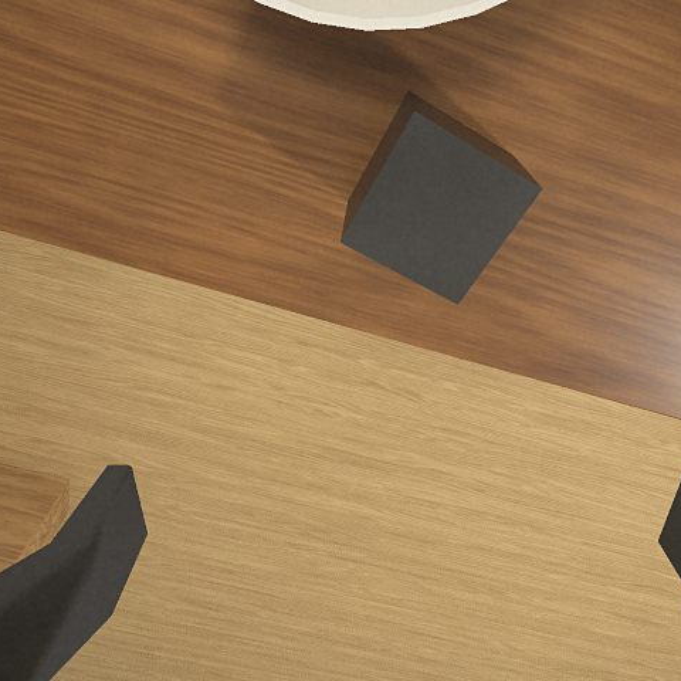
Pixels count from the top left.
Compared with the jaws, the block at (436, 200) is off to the right.
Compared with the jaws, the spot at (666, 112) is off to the right.
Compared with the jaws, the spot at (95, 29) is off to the left.
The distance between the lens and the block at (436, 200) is 0.187 m.
